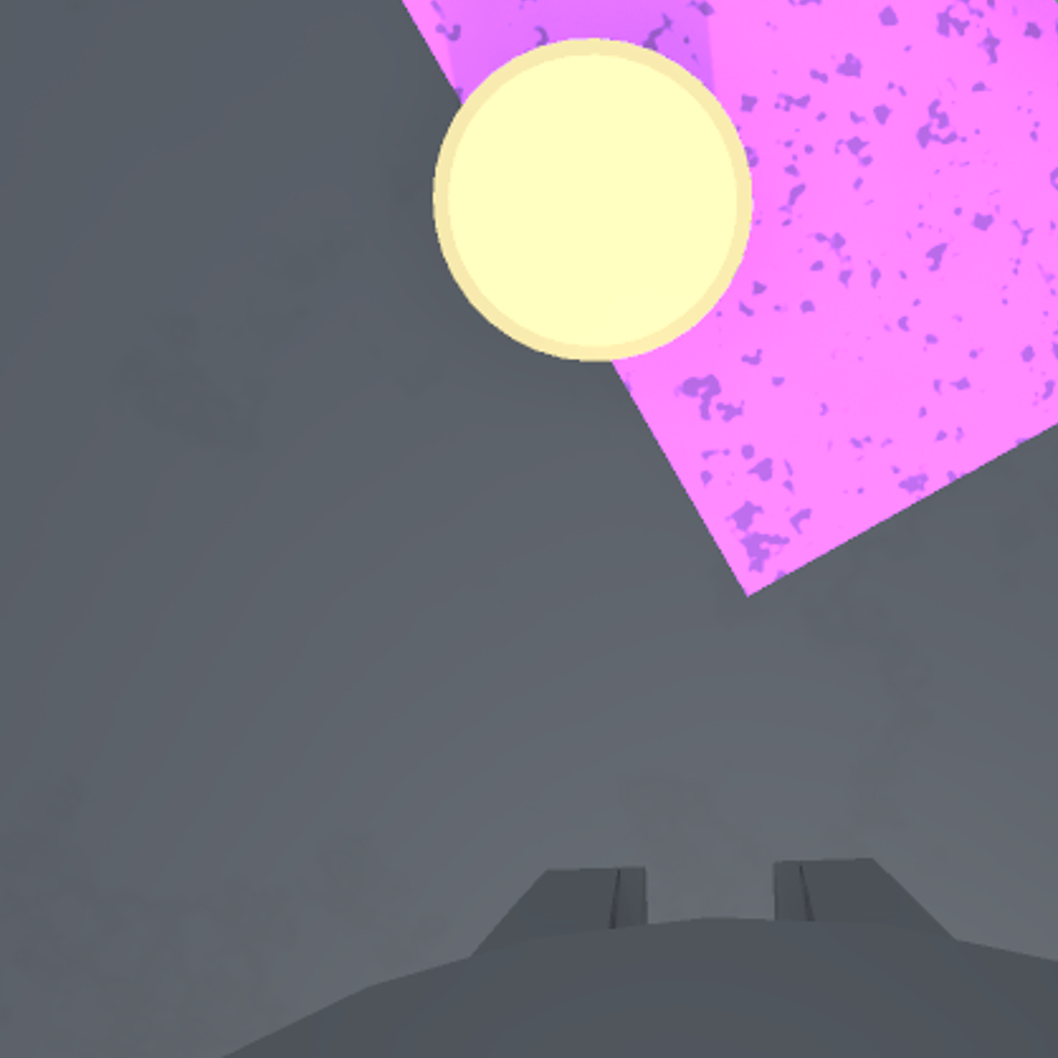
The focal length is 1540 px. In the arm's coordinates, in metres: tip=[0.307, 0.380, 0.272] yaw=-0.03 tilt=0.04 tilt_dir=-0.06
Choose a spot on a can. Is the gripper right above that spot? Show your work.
Can: pixel (593, 198)
Where the gripper would land: (654, 403)
Offset right in the image ≈ -0.014 m
Offset up in the image ≈ 0.063 m
Image right, in the arm's axes = (cos(yaw), sin(yaw)) = (cos(-0.03), sin(-0.03)) = (1.000, -0.030)
Image up, in the arm's axes = (-sin(yaw), cos(yaw)) = (0.030, 1.000)
Move = offset right × image right + offset up × image up = -0.014 × (1.000, -0.030) + 0.063 × (0.030, 1.000) = (-0.012, 0.063) m
New position = tip + move = (0.307, 0.380) + (-0.012, 0.063) = (0.295, 0.443) m
Length of the move = √((-0.012)² + 0.063²) = 0.064 m
Lined up (within 0.02 m)? 0.064 ≥ 0.02, so no
